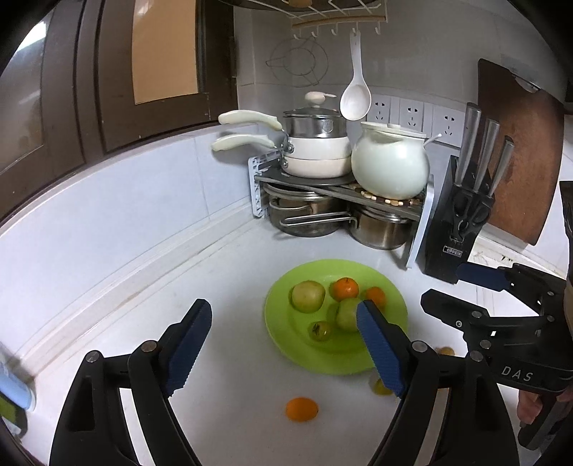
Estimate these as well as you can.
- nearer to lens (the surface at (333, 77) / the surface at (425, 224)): the surface at (425, 224)
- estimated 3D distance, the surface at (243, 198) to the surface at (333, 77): 38.2cm
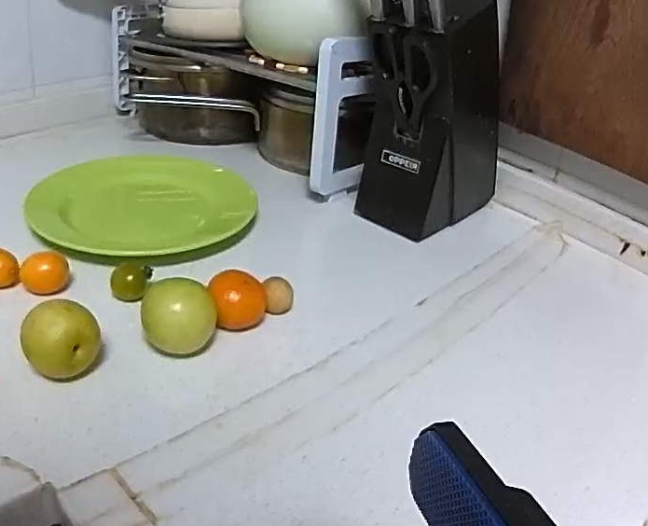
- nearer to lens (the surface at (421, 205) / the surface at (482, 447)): the surface at (482, 447)
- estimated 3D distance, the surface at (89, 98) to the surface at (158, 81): 15.8cm
